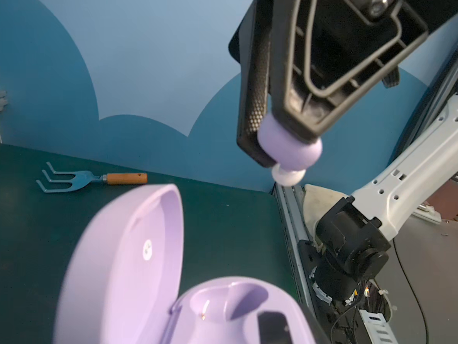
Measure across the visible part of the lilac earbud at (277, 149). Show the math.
Real size: about 1.9 cm
Opposite edges: (257, 139), (310, 166)
Size in the image = sqrt((310 - 257)^2 + (166 - 139)^2) = 59 px
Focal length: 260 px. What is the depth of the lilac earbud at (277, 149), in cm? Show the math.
Distance from the camera = focal length * real size / size in the image = 260 * 1.9 / 59 = 8.4 cm
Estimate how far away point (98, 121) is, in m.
0.616
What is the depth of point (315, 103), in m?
0.082
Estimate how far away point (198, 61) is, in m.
0.556
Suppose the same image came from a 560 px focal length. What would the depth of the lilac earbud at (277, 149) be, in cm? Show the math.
Distance from the camera = focal length * real size / size in the image = 560 * 1.9 / 59 = 18.0 cm
